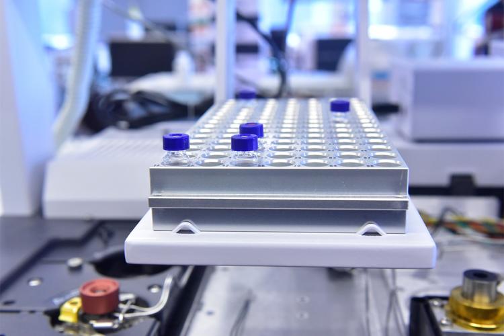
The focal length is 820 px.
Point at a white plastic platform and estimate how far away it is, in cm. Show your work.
Pixel: (283, 248)
Opposite edges: (125, 248), (434, 248)
Apparent size = 434 - 125 = 309 px
Real size ≈ 12.8 cm
Distance = focal length · real size / apparent size = 820 · 12.8 / 309 = 34.0 cm
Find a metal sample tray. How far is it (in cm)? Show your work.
Pixel: (286, 173)
Opposite edges: (151, 179), (407, 167)
Apparent size = √((407 - 151)² + (179 - 167)²) = 256 px
Real size ≈ 10.8 cm
Distance = focal length · real size / apparent size = 820 · 10.8 / 256 = 34.6 cm
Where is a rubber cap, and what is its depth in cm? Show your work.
Pixel: (99, 296)
Opposite edges: (82, 302), (118, 289)
Apparent size = √((118 - 82)² + (302 - 289)²) = 38 px
Real size ≈ 1.9 cm
Distance = focal length · real size / apparent size = 820 · 1.9 / 38 = 41.0 cm
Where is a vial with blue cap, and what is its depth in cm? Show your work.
Pixel: (176, 150)
Opposite edges: (175, 133), (176, 165)
Apparent size = √((176 - 175)² + (165 - 133)²) = 32 px
Real size ≈ 1.4 cm
Distance = focal length · real size / apparent size = 820 · 1.4 / 32 = 35.9 cm
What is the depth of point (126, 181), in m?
0.550
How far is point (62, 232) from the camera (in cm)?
52.0
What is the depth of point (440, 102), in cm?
57.8
